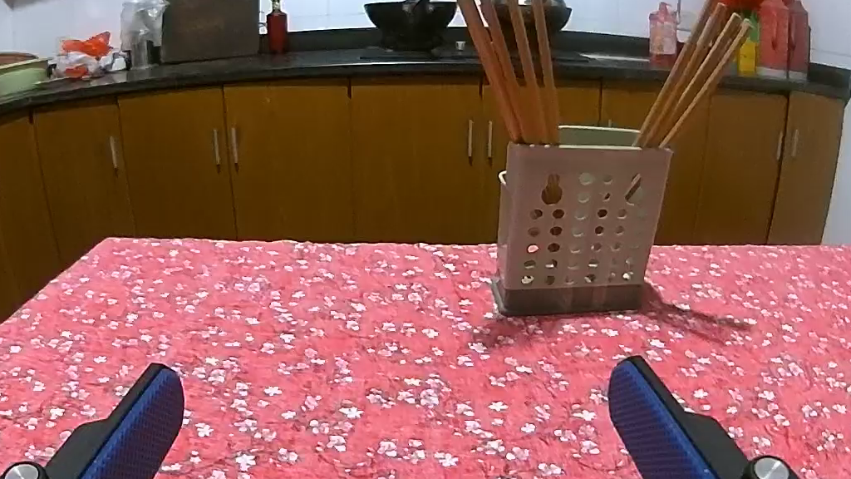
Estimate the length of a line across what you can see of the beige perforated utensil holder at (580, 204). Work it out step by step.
Actual span ≈ 15.7 cm
Edges: (575, 312), (588, 126)
Apparent span = √((588 - 575)² + (312 - 126)²) = 186 px
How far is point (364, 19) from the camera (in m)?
1.910
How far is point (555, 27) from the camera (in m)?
1.624
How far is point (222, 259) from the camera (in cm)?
50.6
